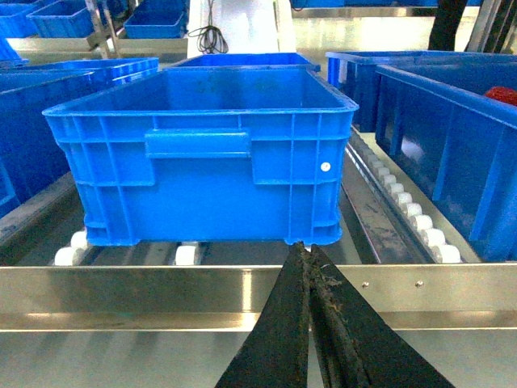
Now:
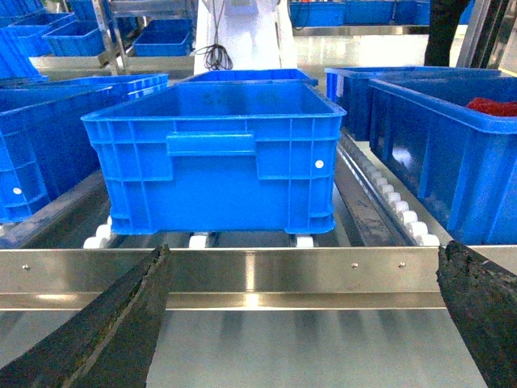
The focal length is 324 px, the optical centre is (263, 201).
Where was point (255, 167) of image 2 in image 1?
[251, 170]
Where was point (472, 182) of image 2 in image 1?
[503, 188]
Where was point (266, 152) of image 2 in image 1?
[263, 153]
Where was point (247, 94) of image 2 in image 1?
[243, 81]
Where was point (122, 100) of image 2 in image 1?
[104, 87]
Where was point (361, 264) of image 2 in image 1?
[372, 283]
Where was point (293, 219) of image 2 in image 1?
[294, 228]
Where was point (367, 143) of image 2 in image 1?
[372, 135]
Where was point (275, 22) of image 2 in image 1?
[273, 2]
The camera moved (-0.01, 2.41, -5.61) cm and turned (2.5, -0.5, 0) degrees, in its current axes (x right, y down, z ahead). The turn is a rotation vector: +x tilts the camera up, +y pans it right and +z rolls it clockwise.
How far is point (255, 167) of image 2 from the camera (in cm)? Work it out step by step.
In image 1: (251, 170)
Lens distortion: small
Corrected for the turn = (251, 170) rotated by (-2.5, 0.5, 0) degrees = (254, 184)
Parallax in y = 184 - 167 = 17 px
Pixels from centre = 184 - 201 = -17 px
Depth = (focal length * move down - pixels from centre * move ahead) / parallax = (324 * 2.41 - (-17) * (-5.61)) / 17 = (780.84 - 95.37) / 17 = 685.47 / 17 = 40.3 cm
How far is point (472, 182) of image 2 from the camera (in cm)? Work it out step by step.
In image 1: (503, 188)
Lens distortion: small
Corrected for the turn = (503, 188) rotated by (-2.5, 0.5, 0) degrees = (507, 202)
Parallax in x = 507 - 472 = 35 px
Pixels from centre = 507 - 263 = 244 px
Depth = (focal length * move right - pixels from centre * move ahead) / parallax = (324 * (-0.01) - 244 * (-5.61)) / 35 = (-3.24 - (-1368.84)) / 35 = 1365.6 / 35 = 39.0 cm
